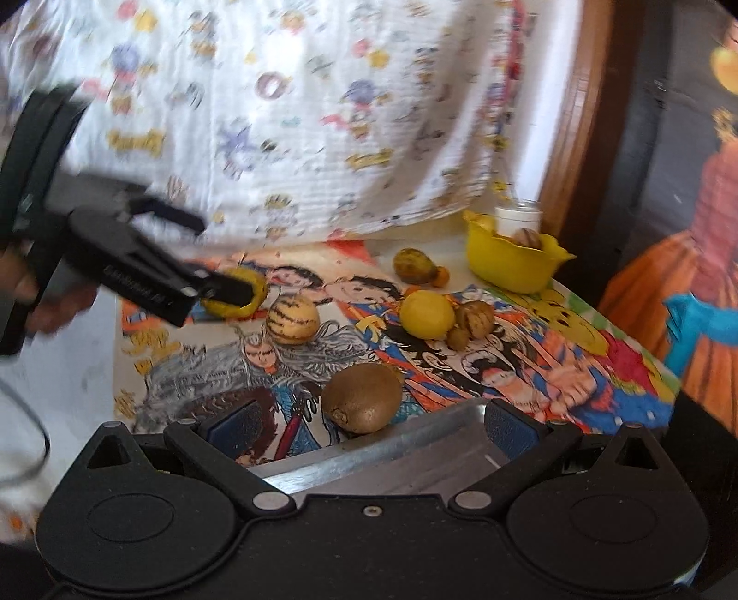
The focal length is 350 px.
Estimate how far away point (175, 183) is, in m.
0.328
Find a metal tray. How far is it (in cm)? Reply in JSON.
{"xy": [392, 462], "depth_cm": 24.1}
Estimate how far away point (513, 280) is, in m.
0.549
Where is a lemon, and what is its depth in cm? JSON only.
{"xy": [427, 314], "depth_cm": 37.5}
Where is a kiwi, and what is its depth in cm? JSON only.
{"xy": [362, 399], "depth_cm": 24.5}
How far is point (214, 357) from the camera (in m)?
0.284
